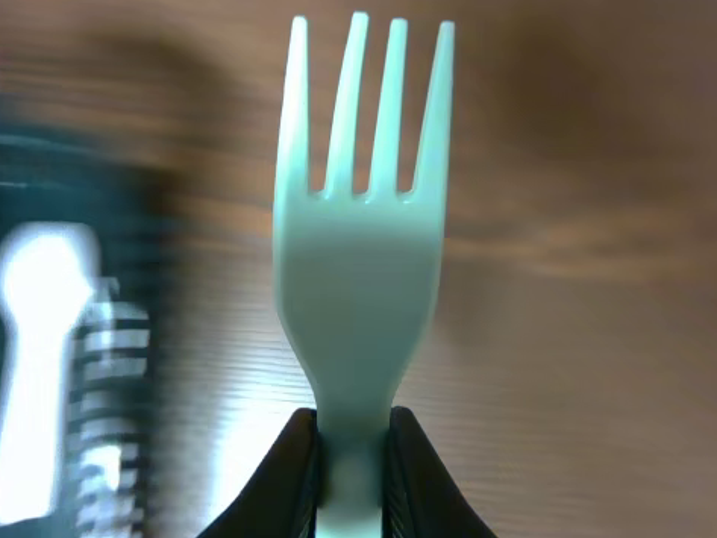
How far is pixel column 179, row 82 from me, looking through this camera? I need it in cm. Reply in plain English.

The distance between the camera and pixel column 179, row 82 comes out to 25.2 cm.

What depth does the camera see pixel column 570, row 96 at? I need it in cm. Reply in plain English.

Pixel column 570, row 96 sits 24.2 cm from the camera.

I want to know how far pixel column 20, row 390 is from the camera. I need it in cm. Reply in plain English.

From the lens, pixel column 20, row 390 is about 25.2 cm away.

Pixel column 17, row 38 closer than 20 cm to the lens? Reply YES or NO.

NO.

What's the spatial distance between pixel column 316, row 511 and pixel column 17, row 38? I need it in cm. Reply in plain English.

The Euclidean distance from pixel column 316, row 511 to pixel column 17, row 38 measures 29.6 cm.

Compare the depth of pixel column 316, row 511 and pixel column 128, row 464; which is closer to the camera? Reply in plain English.

Out of pixel column 316, row 511 and pixel column 128, row 464, closest to the camera is pixel column 316, row 511.

